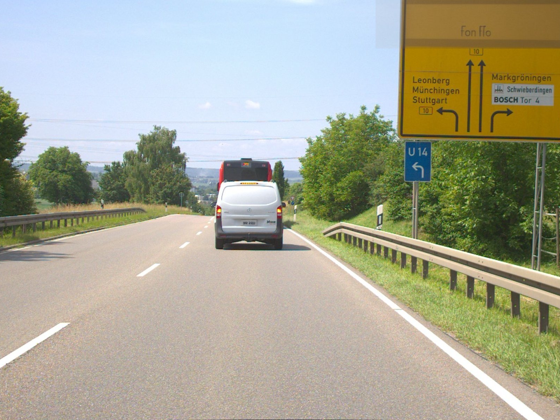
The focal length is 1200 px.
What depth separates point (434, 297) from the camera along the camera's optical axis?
1593 centimetres

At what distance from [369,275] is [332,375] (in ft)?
38.3

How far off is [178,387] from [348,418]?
171cm

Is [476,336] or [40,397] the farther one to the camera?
[476,336]

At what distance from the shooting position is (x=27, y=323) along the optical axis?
13.9 m

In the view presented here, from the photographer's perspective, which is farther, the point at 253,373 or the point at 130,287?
the point at 130,287

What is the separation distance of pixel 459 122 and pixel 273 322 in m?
13.7

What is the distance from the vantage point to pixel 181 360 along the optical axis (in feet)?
35.8

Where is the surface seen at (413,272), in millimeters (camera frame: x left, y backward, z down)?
(-2345, -21095, 1084)

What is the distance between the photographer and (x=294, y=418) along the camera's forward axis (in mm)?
8221

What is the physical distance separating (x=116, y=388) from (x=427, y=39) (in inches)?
735

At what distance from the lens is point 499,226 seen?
35.5 meters

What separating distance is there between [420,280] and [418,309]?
320 centimetres

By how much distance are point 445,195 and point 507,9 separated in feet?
45.6

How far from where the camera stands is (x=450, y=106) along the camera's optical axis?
2677 centimetres

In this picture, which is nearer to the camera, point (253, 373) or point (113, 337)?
point (253, 373)

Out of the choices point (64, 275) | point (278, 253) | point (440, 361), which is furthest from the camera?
point (278, 253)

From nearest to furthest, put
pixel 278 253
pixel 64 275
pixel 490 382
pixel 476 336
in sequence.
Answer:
pixel 490 382
pixel 476 336
pixel 64 275
pixel 278 253

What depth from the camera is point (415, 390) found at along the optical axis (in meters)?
9.32

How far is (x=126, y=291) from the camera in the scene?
1826 cm

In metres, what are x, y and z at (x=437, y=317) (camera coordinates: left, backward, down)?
(-1.89, -14.38, 1.29)

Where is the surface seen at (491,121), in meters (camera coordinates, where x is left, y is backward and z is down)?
(-4.73, -26.76, -1.95)

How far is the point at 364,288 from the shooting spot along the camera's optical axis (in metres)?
19.1
